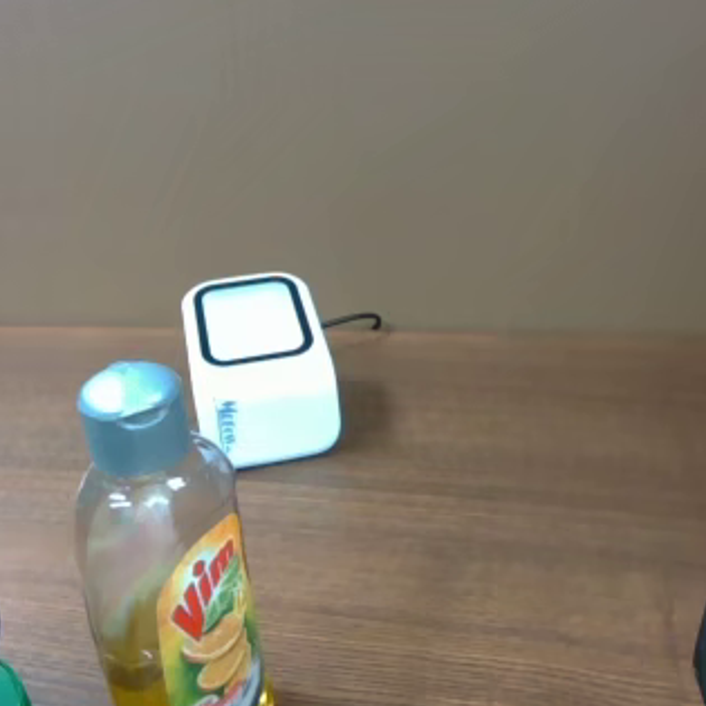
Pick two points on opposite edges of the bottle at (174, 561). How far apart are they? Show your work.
Real span ≈ 5.3 cm
Edge pixels: (82, 577), (243, 550)
Span in the image = √((243 − 82)² + (577 − 550)²) = 163 px
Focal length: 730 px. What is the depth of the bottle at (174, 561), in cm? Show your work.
Distance from the camera = focal length × real span / span in the image = 730 × 5.3 / 163 = 23.7 cm
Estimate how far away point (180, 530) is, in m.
0.232
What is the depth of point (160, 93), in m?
0.592
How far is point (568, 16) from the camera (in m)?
0.509
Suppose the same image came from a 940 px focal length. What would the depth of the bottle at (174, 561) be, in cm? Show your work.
Distance from the camera = focal length × real span / span in the image = 940 × 5.3 / 163 = 30.6 cm
